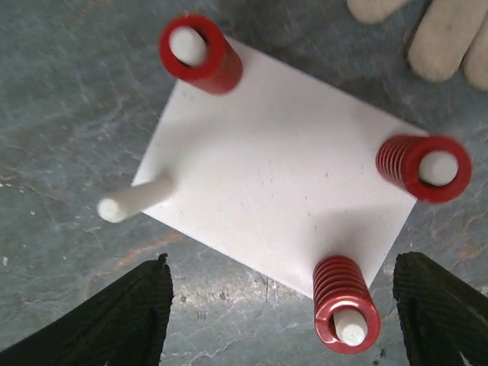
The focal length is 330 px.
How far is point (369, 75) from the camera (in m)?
0.204
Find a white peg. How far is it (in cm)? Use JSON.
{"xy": [438, 167], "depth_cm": 14.0}
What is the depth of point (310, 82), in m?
0.197
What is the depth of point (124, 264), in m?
0.227
